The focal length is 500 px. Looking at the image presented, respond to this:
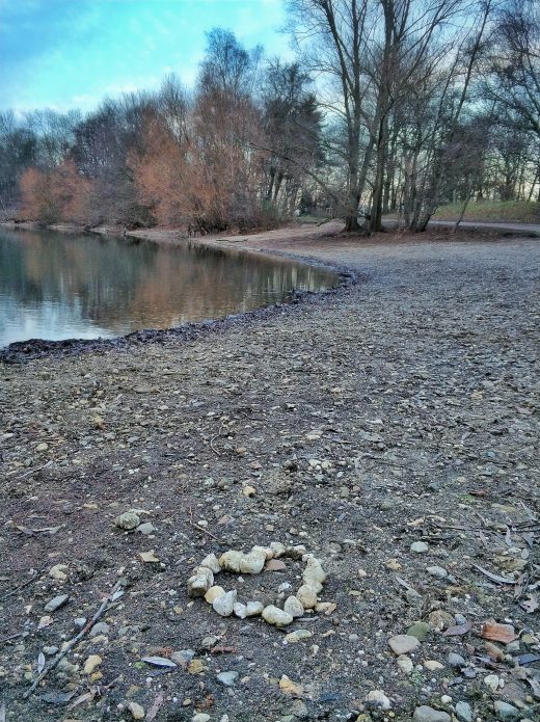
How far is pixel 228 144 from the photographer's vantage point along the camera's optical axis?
39406mm

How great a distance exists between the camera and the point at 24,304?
14.1m

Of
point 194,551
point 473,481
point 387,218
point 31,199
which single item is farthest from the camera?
point 31,199

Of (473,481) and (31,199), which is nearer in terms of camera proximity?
(473,481)

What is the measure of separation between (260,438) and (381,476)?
1.20 m

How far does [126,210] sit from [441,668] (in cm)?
5605

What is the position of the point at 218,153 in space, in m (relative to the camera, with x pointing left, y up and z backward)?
(4.13, 16.69, -39.94)

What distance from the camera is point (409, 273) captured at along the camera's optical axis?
17.3 meters

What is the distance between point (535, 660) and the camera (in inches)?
84.2

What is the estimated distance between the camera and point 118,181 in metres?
55.2

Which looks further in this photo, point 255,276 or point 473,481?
point 255,276

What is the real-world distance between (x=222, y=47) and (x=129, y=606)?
172 feet

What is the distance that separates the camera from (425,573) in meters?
2.72

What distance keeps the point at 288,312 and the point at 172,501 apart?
8876 millimetres

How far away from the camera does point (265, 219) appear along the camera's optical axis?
4116 cm

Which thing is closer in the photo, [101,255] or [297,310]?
[297,310]

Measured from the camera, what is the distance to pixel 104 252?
30.0m

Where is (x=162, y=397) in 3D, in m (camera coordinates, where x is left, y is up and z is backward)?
(1.23, -0.42, -5.70)

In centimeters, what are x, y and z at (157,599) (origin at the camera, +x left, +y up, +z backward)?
(58, -123, -256)

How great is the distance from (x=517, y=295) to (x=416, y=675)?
10914 millimetres

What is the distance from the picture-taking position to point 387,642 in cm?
226

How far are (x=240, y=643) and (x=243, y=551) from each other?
0.67 meters

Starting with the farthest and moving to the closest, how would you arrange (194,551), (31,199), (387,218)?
1. (31,199)
2. (387,218)
3. (194,551)
